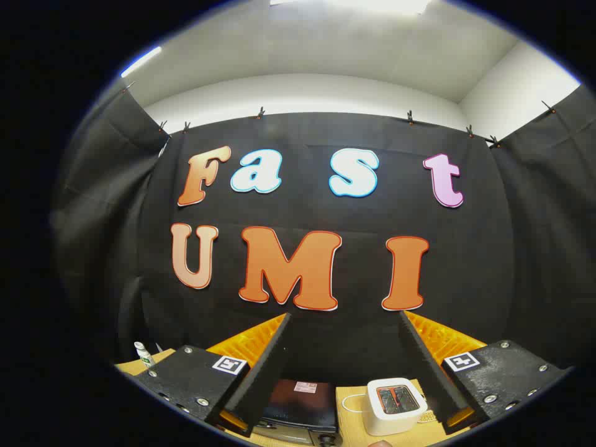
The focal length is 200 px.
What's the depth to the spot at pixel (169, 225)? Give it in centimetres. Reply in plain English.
The spot at pixel (169, 225) is at a depth of 83.2 centimetres.

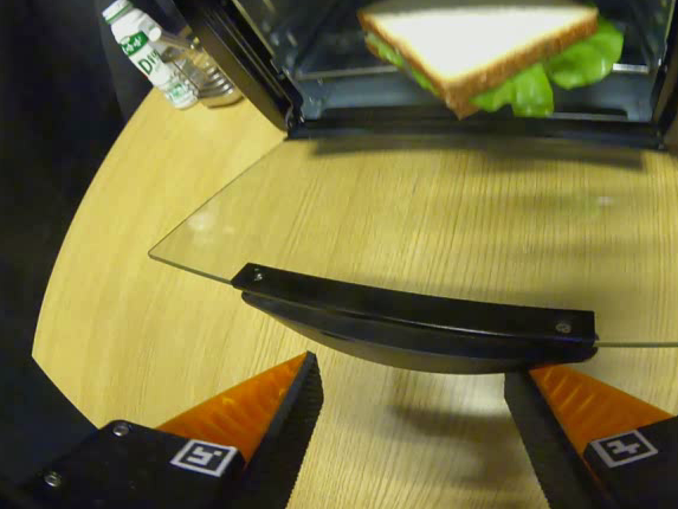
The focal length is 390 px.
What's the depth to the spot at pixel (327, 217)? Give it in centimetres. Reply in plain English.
The spot at pixel (327, 217) is at a depth of 27.0 centimetres.

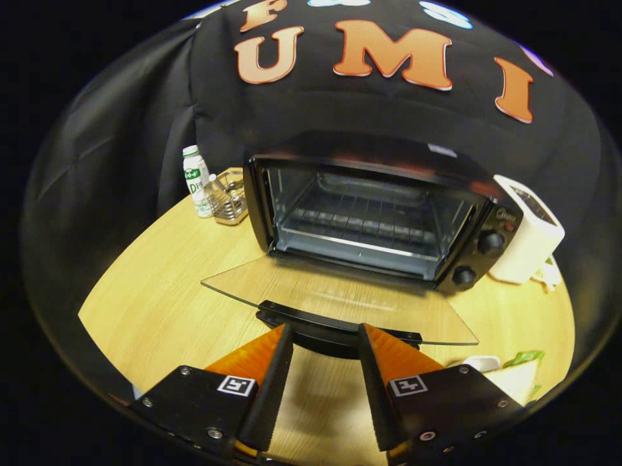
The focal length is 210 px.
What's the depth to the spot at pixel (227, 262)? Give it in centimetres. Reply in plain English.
The spot at pixel (227, 262) is at a depth of 34.2 centimetres.

